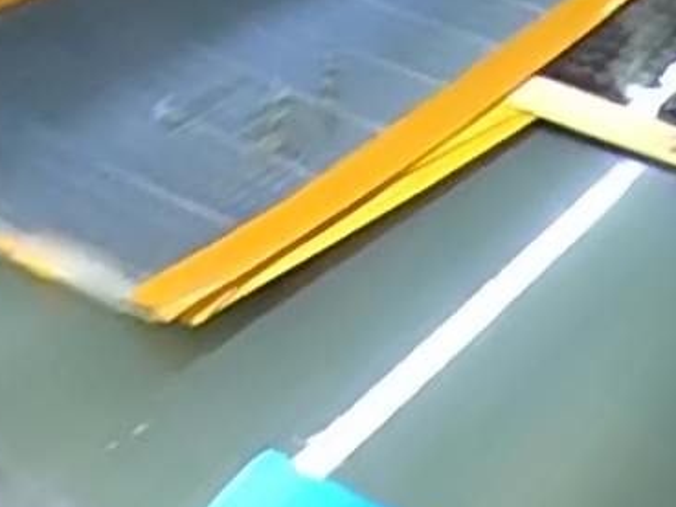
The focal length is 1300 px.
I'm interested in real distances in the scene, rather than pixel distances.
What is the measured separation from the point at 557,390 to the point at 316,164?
0.27 metres

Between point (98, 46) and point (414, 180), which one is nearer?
point (414, 180)

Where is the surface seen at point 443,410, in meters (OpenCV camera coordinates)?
(0.084, 0.124, 1.024)

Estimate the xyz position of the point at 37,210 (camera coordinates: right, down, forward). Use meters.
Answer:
(-0.181, -0.026, 0.807)

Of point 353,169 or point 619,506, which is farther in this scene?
point 619,506

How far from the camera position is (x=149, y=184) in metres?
0.83

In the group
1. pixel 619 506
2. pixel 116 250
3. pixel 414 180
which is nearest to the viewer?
pixel 116 250

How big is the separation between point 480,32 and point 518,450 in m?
0.33

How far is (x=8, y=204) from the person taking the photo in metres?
0.81

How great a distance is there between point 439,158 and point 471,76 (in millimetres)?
76

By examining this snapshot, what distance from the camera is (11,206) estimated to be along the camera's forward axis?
0.81 metres

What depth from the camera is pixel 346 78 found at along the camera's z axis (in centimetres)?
92.6

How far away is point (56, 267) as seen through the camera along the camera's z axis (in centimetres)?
75.0

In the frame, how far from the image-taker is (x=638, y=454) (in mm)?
961

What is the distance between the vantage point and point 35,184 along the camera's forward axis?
2.711ft

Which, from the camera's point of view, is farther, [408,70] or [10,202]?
[408,70]

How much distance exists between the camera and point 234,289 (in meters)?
0.74

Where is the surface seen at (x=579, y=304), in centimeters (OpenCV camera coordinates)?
(17.8, 3.7, 94.7)

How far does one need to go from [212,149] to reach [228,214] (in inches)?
3.47

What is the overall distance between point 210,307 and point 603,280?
0.33 meters

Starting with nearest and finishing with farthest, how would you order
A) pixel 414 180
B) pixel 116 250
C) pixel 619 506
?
pixel 116 250 → pixel 414 180 → pixel 619 506

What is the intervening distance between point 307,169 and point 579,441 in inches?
12.35

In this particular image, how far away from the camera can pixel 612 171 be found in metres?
0.89
